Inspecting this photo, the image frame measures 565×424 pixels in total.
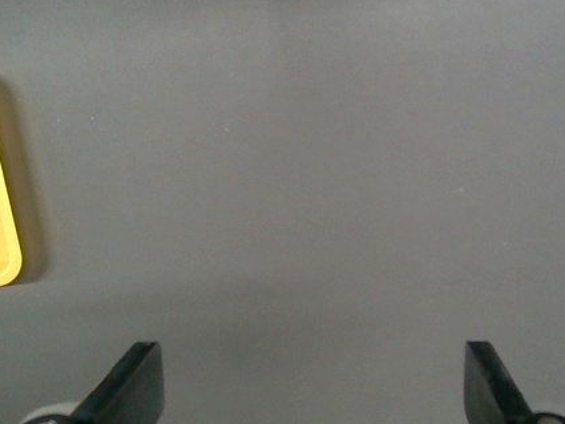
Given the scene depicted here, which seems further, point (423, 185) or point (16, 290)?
point (16, 290)

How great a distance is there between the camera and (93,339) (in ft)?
2.329

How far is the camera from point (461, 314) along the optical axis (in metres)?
0.636

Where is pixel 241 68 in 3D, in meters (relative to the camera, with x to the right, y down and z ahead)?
(-0.048, -0.171, 0.610)

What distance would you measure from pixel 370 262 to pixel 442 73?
0.245 meters

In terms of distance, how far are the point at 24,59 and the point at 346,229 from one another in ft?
1.451

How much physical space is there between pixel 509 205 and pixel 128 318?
50.4 cm

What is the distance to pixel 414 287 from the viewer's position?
637 mm

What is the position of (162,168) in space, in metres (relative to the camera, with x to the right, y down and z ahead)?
(-0.145, -0.055, 0.649)

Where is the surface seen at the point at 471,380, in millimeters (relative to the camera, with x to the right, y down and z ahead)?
(52, 46, 139)

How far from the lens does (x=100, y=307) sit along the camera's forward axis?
27.54 inches

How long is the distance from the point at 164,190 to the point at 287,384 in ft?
0.972

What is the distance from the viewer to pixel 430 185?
60.8 centimetres

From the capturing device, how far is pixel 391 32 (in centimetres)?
57.8

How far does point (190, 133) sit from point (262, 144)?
8.8cm

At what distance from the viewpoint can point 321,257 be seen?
2.117 ft

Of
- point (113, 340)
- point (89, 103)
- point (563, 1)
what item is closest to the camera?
point (563, 1)

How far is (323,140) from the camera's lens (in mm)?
615

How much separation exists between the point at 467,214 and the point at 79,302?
507 millimetres

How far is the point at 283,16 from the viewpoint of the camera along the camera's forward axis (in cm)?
59.1

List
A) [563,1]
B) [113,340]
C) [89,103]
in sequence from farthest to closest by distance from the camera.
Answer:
[113,340]
[89,103]
[563,1]

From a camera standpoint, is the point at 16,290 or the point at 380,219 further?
the point at 16,290

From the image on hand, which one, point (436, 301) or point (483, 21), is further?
point (436, 301)
